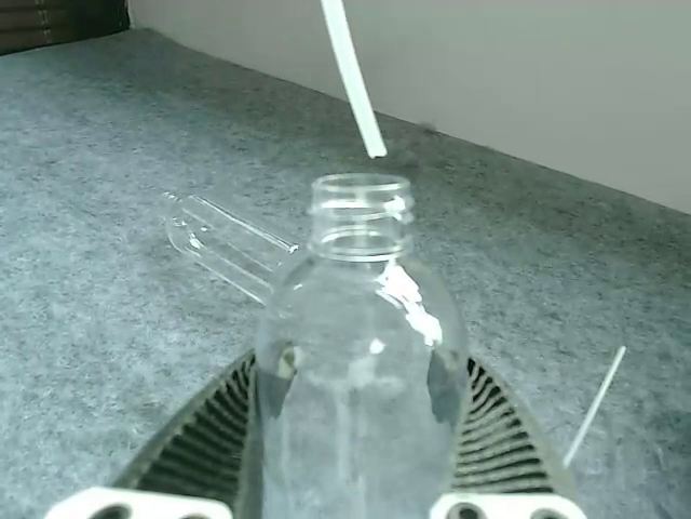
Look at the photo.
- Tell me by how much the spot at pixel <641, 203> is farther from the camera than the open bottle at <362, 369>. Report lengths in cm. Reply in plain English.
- The spot at pixel <641, 203> sits 30.4 centimeters further back.
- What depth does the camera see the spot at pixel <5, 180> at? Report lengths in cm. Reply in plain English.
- About 35.7 centimeters from the camera.
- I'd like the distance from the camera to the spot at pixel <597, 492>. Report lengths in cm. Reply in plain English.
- The spot at pixel <597, 492> sits about 20.5 centimeters away.
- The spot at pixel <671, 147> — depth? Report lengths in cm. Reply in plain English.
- That's 37.6 centimeters.
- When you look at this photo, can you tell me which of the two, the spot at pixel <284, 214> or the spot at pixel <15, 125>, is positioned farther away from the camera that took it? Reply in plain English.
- That would be the spot at pixel <15, 125>.
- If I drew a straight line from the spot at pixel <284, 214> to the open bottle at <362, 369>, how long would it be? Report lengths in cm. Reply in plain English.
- 26.8 centimeters or so.
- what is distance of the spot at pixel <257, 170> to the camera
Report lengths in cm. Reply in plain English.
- It's roughly 39.5 centimeters from the lens.
